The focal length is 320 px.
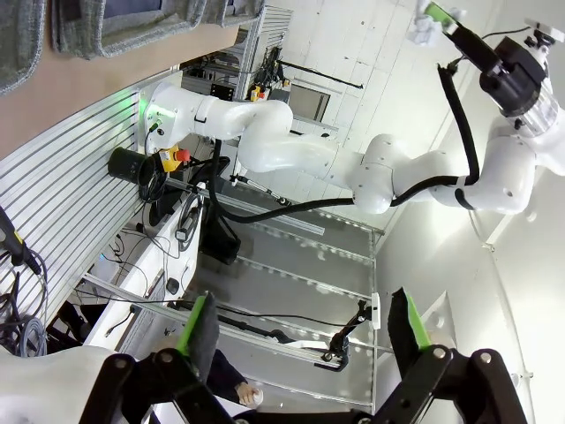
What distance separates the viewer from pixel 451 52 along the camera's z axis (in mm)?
2814

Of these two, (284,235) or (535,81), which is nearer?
(535,81)

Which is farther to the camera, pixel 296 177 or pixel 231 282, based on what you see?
pixel 296 177

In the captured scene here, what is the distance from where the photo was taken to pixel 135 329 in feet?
2.97

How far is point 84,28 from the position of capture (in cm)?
24.7

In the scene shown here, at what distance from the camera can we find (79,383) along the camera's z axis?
0.733 ft

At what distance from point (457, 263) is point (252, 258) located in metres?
2.08

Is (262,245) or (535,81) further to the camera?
(262,245)

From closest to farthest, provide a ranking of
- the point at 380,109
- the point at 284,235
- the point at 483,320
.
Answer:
the point at 483,320
the point at 380,109
the point at 284,235

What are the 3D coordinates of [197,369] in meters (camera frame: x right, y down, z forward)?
(-0.029, 0.051, 0.096)

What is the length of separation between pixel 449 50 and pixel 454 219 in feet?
6.08

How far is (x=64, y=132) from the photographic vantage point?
51.3 centimetres

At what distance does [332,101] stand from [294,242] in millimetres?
1700

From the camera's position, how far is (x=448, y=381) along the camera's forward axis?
0.280 ft

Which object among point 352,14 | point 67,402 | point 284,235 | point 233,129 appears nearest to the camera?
point 67,402

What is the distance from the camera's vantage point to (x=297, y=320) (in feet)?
9.76

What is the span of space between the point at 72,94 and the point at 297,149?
1.815 ft

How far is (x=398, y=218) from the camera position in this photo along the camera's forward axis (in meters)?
3.94

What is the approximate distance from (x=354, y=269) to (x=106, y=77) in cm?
357.6

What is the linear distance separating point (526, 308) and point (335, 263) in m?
2.41

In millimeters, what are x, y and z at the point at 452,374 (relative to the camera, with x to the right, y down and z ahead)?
(54, 51, 86)

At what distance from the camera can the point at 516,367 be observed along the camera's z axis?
4.253ft

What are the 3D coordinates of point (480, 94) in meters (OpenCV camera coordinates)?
(1.905, -1.196, 2.562)
